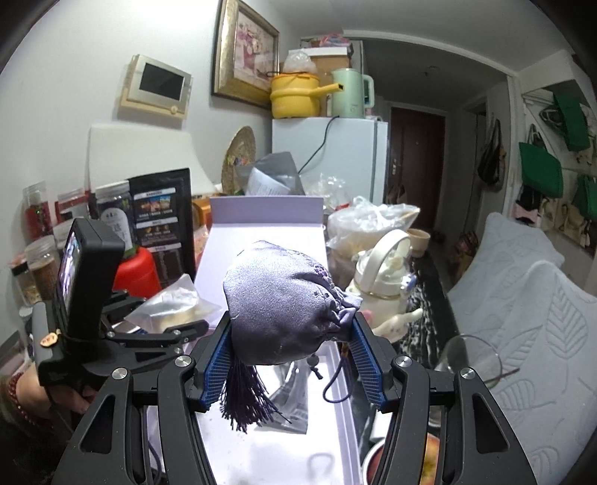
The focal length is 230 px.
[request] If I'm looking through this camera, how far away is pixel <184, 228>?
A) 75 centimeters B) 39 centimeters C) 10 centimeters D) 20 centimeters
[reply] B
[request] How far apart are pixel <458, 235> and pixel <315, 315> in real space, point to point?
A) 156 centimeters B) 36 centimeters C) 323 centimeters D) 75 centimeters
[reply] C
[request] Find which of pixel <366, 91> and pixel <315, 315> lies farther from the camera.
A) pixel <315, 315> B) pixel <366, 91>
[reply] B
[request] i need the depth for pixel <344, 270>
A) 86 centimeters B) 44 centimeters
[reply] B
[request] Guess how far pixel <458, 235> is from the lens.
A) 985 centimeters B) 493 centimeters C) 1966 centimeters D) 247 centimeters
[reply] D
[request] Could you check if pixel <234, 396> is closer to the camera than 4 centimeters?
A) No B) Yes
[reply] A
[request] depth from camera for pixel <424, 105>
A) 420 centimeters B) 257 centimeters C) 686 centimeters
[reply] B
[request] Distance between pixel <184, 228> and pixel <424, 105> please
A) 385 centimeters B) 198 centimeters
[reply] A
